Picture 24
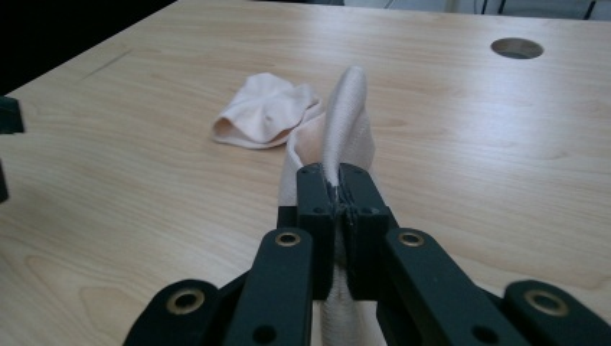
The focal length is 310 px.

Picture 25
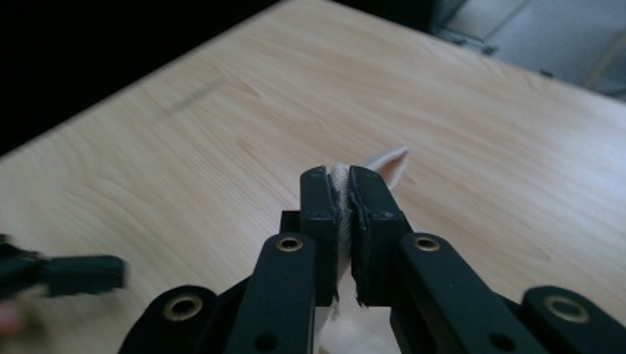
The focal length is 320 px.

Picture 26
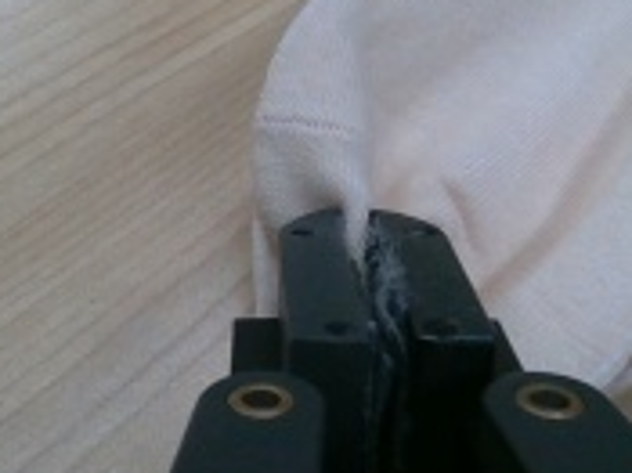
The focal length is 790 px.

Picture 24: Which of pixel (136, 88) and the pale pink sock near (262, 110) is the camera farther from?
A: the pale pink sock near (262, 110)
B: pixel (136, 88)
B

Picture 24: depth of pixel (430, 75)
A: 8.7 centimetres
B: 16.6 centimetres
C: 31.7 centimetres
C

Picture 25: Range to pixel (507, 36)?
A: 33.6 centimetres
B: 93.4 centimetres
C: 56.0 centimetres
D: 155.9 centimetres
D

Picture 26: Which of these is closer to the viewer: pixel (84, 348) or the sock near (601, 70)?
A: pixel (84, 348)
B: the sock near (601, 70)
A

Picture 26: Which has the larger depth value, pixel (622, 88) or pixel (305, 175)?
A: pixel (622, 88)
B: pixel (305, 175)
A

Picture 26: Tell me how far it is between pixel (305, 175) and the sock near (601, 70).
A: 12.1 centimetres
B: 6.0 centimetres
B

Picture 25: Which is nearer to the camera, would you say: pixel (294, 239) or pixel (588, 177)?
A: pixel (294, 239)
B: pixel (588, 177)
A

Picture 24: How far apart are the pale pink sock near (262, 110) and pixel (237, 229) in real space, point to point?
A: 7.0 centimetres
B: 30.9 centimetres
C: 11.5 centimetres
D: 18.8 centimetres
C

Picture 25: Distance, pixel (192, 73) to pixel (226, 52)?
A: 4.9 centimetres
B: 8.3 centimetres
A

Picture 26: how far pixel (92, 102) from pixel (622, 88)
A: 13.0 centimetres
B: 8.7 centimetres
B

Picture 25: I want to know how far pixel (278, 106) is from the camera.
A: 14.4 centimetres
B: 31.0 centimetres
B

